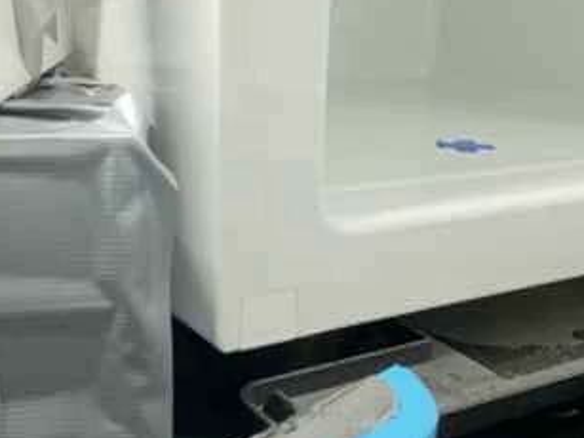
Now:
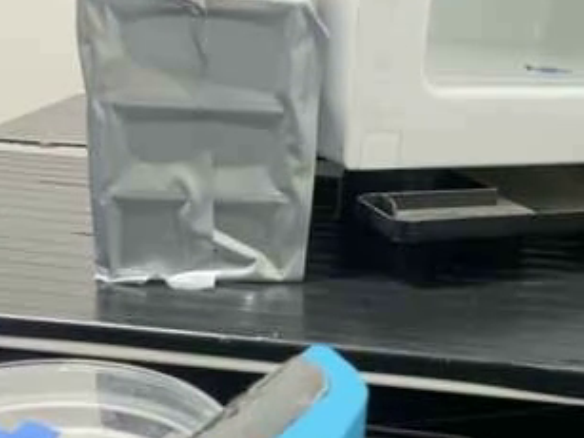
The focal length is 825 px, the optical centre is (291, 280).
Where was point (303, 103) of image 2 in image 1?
[144, 291]
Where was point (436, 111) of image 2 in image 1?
[344, 253]
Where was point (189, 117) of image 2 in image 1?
out of view
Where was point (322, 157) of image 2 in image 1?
[183, 326]
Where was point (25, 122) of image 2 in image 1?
out of view
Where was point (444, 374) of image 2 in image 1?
out of view
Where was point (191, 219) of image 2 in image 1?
out of view
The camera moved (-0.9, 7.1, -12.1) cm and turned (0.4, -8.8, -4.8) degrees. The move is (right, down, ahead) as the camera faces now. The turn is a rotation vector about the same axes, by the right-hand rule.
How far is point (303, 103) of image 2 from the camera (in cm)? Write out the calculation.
Same point in image 1: (144, 291)
Lens distortion: small
With the camera's turn undone = (144, 291) rotated by (-0.4, 8.8, 4.8) degrees = (271, 290)
Disparity in y = 290 − 103 = 187 px
Pixels from centre = 290 − 280 = 10 px
Depth = (focal length × move down − pixels from centre × move ahead) ÷ disparity = (825 × 7.1 − 10 × (-12.1)) ÷ 187 = (5857.5 − (-121)) ÷ 187 = 5978.5 ÷ 187 = 32.0 cm
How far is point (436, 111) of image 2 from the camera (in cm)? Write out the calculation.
Same point in image 1: (344, 253)
Lens distortion: small
With the camera's turn undone = (344, 253) rotated by (-0.4, 8.8, 4.8) degrees = (475, 268)
Disparity in y = 268 − 111 = 157 px
Pixels from centre = 268 − 280 = -12 px
Depth = (focal length × move down − pixels from centre × move ahead) ÷ disparity = (825 × 7.1 − (-12) × (-12.1)) ÷ 157 = (5857.5 − 145.2) ÷ 157 = 5712.3 ÷ 157 = 36.4 cm
